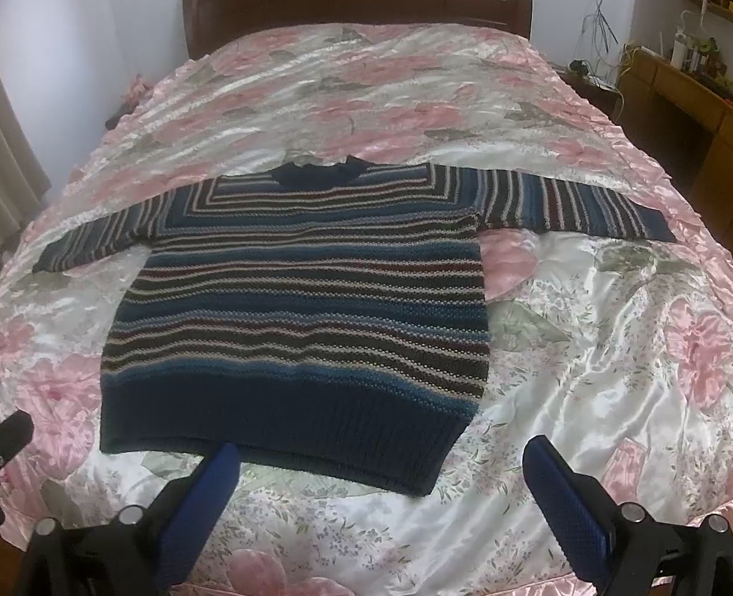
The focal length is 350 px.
Which one is more in the foreground, the spot at pixel x=493, y=538 or the spot at pixel x=202, y=122?
the spot at pixel x=493, y=538
What's the distance from my viewpoint to the spot at pixel x=237, y=199?
59.7 cm
Work out how far the spot at pixel x=124, y=218 is from the camera's viewpoint.
59.1 cm
Does the spot at pixel x=384, y=195 appear closer to the camera than the spot at pixel x=475, y=249 in this picture? (yes/no)
no
Taking depth into account, what's the distance between the spot at pixel x=475, y=249 and the spot at pixel x=493, y=538?
34.2 cm
Can you tell how far the spot at pixel x=586, y=241 is from the camera?
44.5 cm
